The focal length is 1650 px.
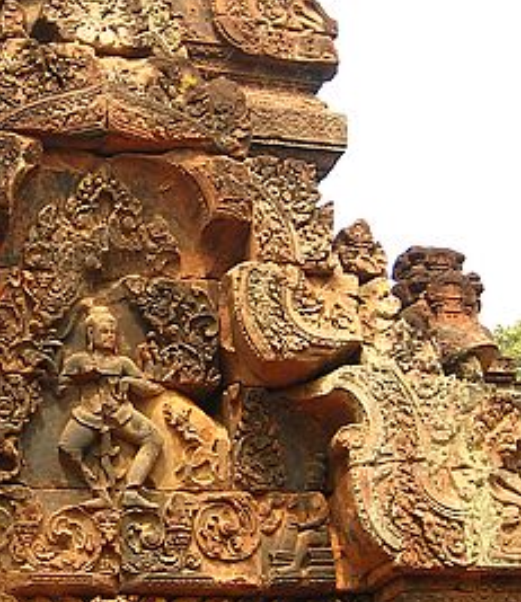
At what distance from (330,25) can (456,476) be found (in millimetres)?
3331

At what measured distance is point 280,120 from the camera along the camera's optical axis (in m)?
9.21

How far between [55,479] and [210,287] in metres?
1.24

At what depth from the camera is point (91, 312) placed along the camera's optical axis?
7.80 meters

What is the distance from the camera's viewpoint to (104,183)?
7957mm

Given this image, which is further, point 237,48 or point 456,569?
point 237,48

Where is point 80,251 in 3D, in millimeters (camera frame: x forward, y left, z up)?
(7892, 868, 239)

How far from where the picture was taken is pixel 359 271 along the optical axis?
308 inches

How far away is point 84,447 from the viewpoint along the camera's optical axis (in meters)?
7.51

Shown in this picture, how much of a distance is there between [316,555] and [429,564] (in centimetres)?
59

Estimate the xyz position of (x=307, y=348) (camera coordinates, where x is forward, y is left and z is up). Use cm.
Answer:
(752, -21, -22)

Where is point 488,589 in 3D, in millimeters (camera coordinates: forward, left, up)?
(7266, -995, -1265)

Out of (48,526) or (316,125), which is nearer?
(48,526)

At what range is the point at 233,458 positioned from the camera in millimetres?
7722

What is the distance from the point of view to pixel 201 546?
7.44 meters

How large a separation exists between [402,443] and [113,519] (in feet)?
4.38

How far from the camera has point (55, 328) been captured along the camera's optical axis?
774cm

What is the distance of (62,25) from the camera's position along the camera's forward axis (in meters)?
8.18

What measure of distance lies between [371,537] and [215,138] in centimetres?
208

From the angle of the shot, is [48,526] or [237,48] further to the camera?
[237,48]

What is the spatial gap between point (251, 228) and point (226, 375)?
717mm
